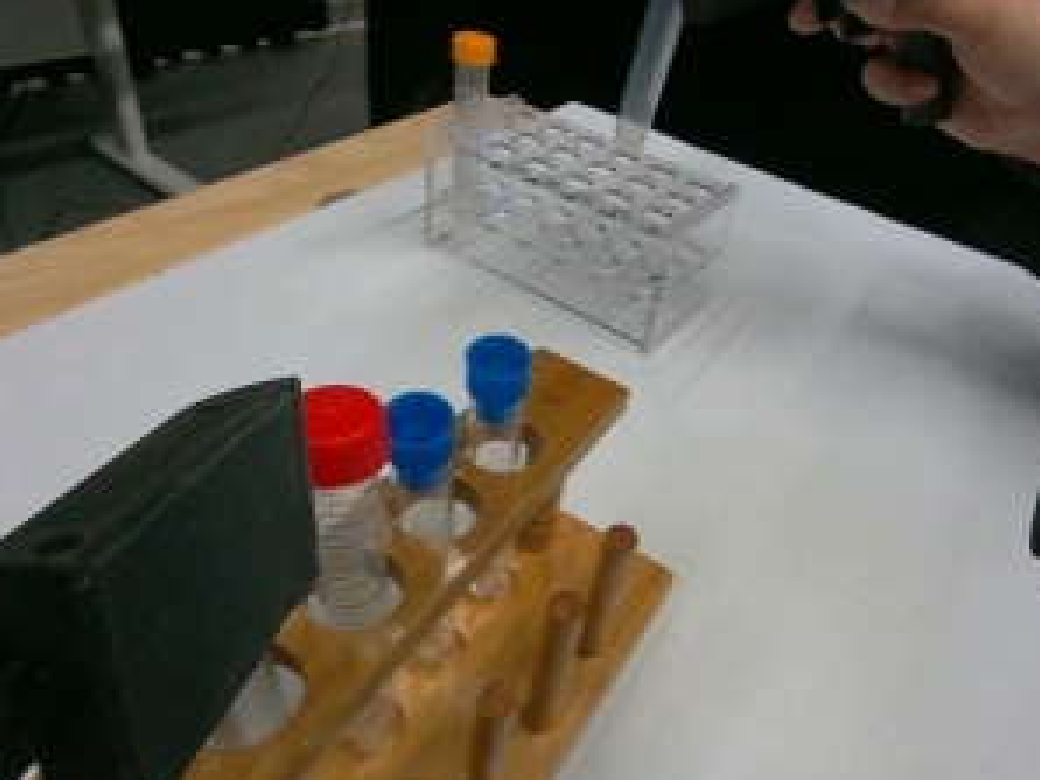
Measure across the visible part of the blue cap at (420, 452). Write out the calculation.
Actual span ≈ 2.1 cm
Edge pixels: (420, 393), (420, 487)
Span in the image = 487 - 393 = 94 px
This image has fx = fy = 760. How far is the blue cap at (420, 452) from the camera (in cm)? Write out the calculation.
Distance from the camera = focal length * actual span / span in the image = 760 * 2.1 / 94 = 17.0 cm
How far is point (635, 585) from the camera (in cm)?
27.0
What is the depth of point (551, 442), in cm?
21.9
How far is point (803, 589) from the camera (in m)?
0.300
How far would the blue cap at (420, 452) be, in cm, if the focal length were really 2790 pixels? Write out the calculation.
Distance from the camera = focal length * actual span / span in the image = 2790 * 2.1 / 94 = 62.3 cm
